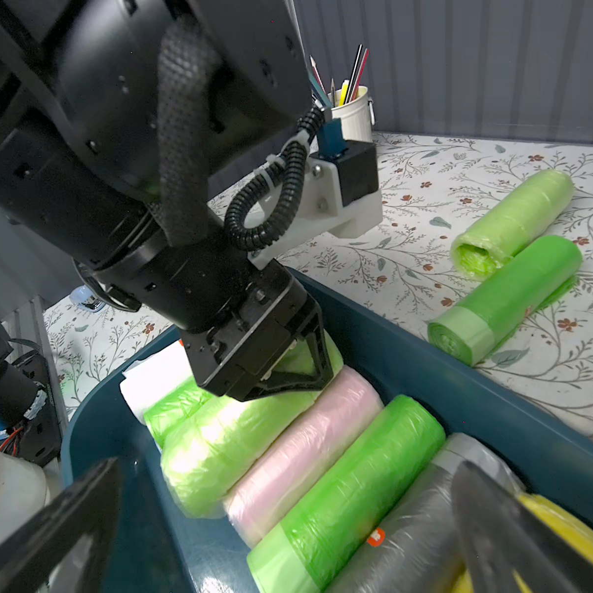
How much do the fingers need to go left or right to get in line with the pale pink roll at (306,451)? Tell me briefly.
Close to 0.011 meters to the right.
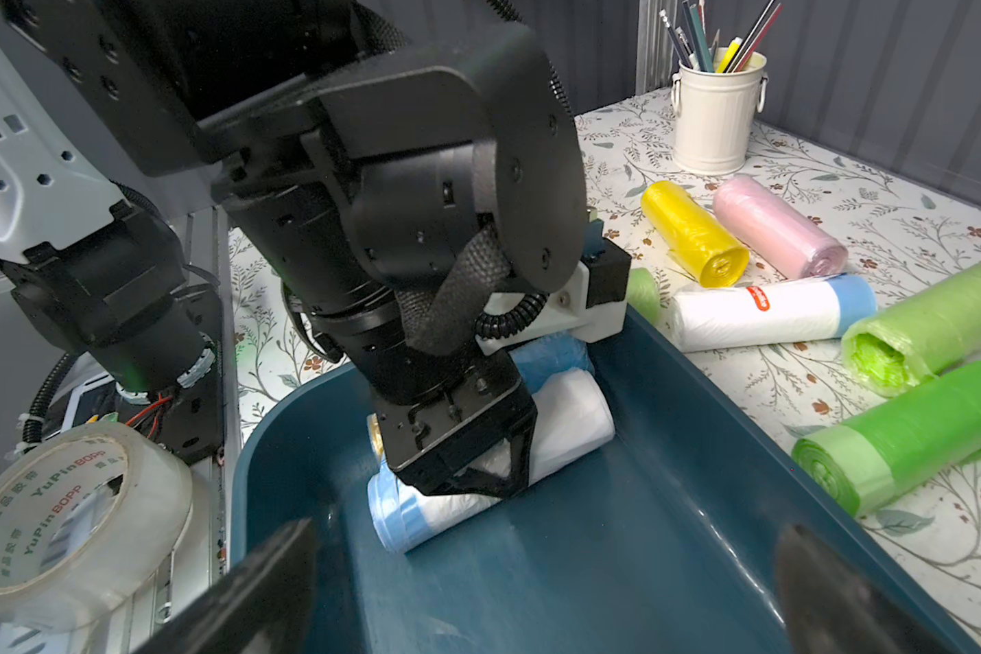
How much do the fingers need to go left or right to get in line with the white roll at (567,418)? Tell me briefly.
Close to 0.009 meters to the right.
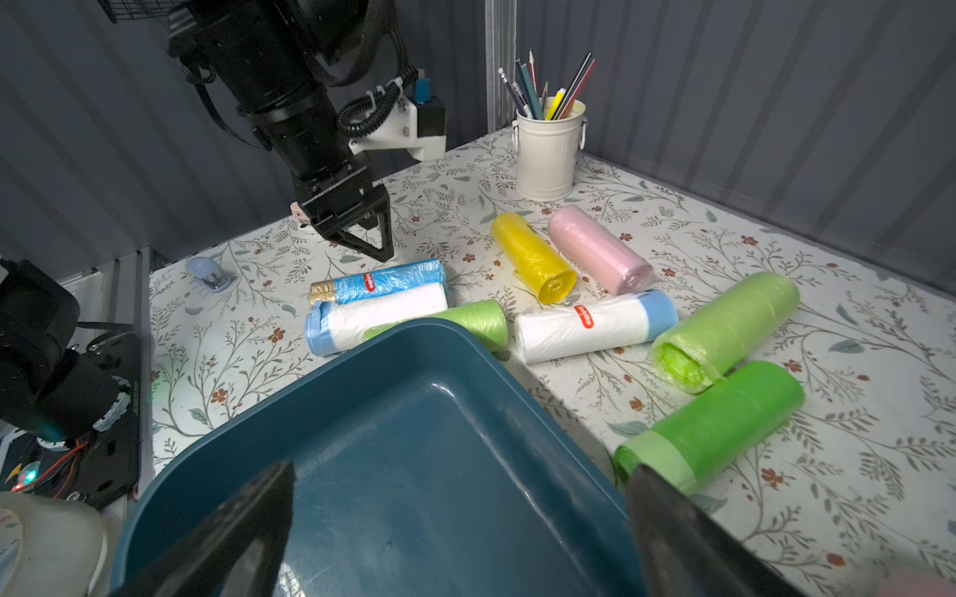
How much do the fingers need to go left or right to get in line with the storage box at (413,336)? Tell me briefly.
Close to 0.044 meters to the left.
